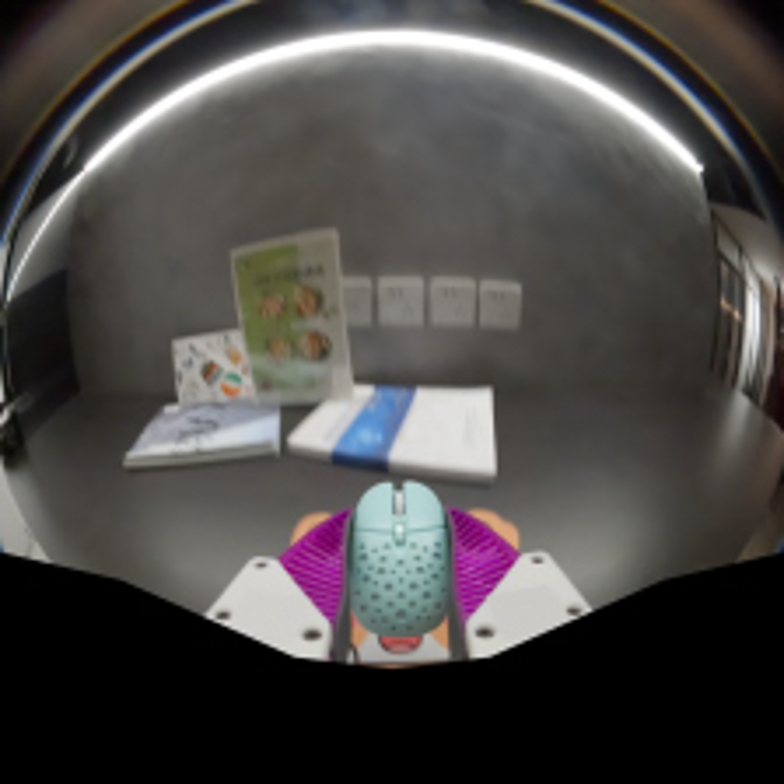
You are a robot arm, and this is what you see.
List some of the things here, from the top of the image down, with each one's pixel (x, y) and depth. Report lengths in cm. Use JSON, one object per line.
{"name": "white wall socket", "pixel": [355, 288], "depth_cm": 58.4}
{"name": "white wall socket", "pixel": [453, 299], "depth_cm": 59.0}
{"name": "white wall socket", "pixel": [400, 299], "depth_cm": 59.2}
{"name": "white wall socket", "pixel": [498, 299], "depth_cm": 58.7}
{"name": "white patterned card", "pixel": [208, 365], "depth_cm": 59.2}
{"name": "white book", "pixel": [397, 428], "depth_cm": 47.0}
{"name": "white book", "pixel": [211, 432], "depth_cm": 46.6}

